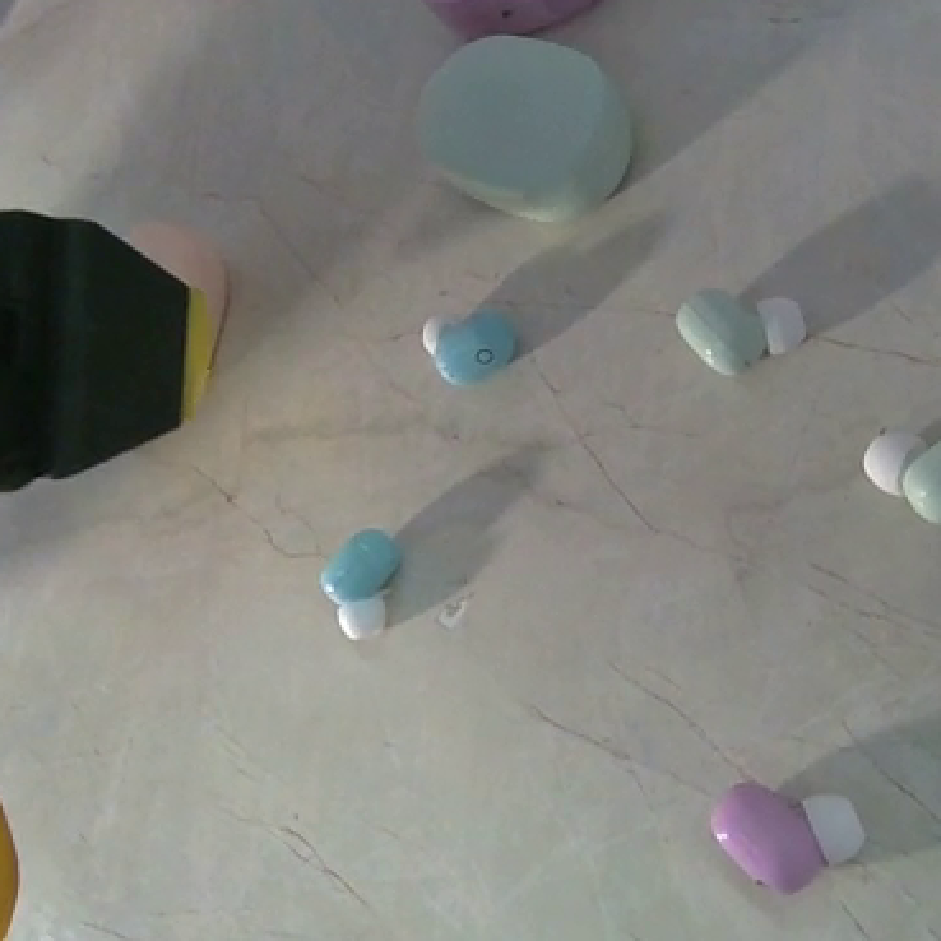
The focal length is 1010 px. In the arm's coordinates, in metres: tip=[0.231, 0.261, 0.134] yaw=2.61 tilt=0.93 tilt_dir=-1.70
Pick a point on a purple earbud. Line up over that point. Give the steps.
Purple earbud: at (771, 835)
Going straight down, the gripper lands at: (794, 834)
Error right in the picture ≈ -0.004 m
Error up in the picture ≈ 0.000 m
Picture right, in the arm's axes = (cos(yaw), sin(yaw)) = (cos(2.61), sin(2.61)) = (-0.862, 0.507)
Picture up, in the arm's axes = (-sin(yaw), cos(yaw)) = (-0.507, -0.862)
Move = error right × picture right + error up × picture up = -0.004 × (-0.862, 0.507) + 0.000 × (-0.507, -0.862) = (0.003, -0.002) m
Target = tip + move = (0.231, 0.261) + (0.003, -0.002) = (0.234, 0.259) m
Distance to move = √(0.003² + (-0.002)²) = 0.004 m
Lined up already (within 0.02 m)? 0.004 < 0.02, so yes
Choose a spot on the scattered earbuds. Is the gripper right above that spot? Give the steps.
Scattered earbuds: at (473, 345)
Going straight down, the gripper lands at: (794, 834)
Error right in the picture ≈ -0.065 m
Error up in the picture ≈ 0.117 m
Picture right, in the arm's axes = (cos(yaw), sin(yaw)) = (cos(2.61), sin(2.61)) = (-0.862, 0.507)
Picture up, in the arm's axes = (-sin(yaw), cos(yaw)) = (-0.507, -0.862)
Move = error right × picture right + error up × picture up = -0.065 × (-0.862, 0.507) + 0.117 × (-0.507, -0.862) = (-0.003, -0.134) m
Target = tip + move = (0.231, 0.261) + (-0.003, -0.134) = (0.228, 0.127) m
Distance to move = √((-0.003)² + (-0.134)²) = 0.134 m
Lined up (within 0.02 m)? 0.134 ≥ 0.02, so no
